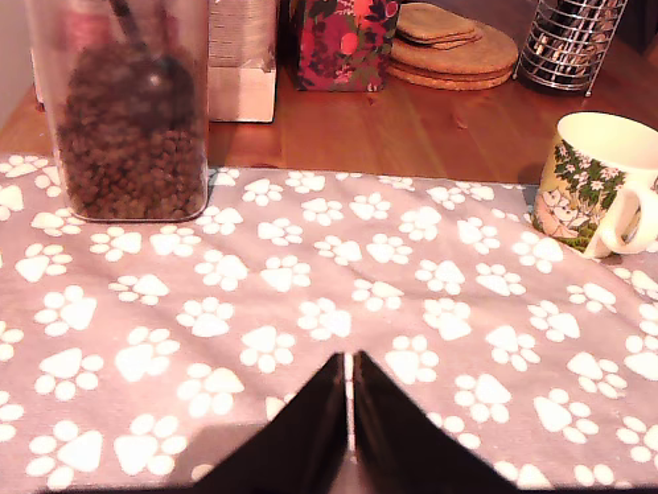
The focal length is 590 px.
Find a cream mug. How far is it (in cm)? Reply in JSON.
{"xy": [597, 185], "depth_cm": 40.2}
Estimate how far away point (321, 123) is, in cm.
56.4
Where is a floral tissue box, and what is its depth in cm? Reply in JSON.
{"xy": [346, 21], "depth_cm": 57.5}
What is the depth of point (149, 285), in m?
0.36
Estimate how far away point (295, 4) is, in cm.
59.2
